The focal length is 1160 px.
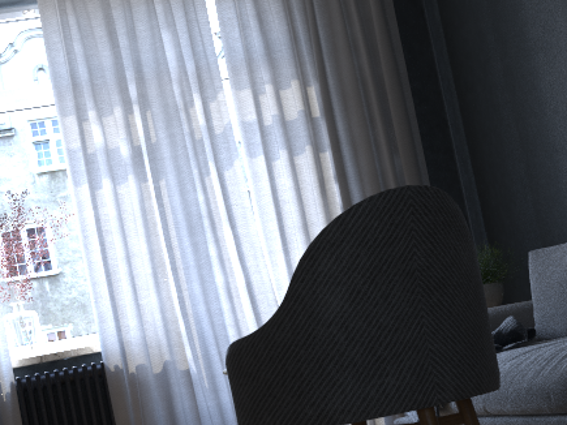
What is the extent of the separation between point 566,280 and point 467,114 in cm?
196

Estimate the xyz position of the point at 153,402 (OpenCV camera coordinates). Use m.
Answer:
(-0.64, 0.93, 5.64)

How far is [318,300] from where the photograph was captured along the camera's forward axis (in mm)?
2363

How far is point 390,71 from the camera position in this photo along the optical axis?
612 centimetres

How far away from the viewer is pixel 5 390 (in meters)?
5.51

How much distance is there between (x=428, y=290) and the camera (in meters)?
2.40

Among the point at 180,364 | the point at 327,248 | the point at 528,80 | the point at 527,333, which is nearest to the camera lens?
the point at 327,248

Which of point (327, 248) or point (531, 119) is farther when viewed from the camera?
point (531, 119)

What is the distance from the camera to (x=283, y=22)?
20.1 feet

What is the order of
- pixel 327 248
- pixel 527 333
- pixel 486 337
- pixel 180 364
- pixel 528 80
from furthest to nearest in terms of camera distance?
pixel 180 364, pixel 528 80, pixel 527 333, pixel 486 337, pixel 327 248

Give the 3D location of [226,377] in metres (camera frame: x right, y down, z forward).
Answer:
(-0.28, 0.81, 5.67)

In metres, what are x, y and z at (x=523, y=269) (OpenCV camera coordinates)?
(1.17, 0.28, 5.66)

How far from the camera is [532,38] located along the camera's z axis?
5175 mm

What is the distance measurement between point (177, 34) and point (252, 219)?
1.01m

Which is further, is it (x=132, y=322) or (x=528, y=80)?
(x=132, y=322)

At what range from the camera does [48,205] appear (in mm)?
6122

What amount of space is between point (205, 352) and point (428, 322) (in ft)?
11.1

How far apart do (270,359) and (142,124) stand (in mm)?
3576

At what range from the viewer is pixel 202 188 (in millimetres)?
5844

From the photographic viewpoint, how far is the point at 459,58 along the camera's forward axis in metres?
6.06

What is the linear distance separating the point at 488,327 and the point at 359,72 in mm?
3703

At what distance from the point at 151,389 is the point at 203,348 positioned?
32cm

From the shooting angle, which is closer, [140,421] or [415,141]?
[140,421]
